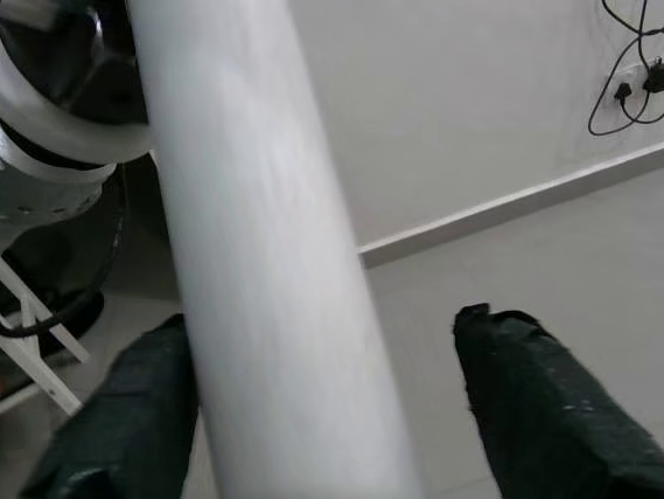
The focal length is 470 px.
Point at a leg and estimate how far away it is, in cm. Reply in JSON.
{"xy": [279, 291], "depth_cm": 8.1}
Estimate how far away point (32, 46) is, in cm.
12.9
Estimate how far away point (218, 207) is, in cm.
8.4
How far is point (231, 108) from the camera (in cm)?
8.6
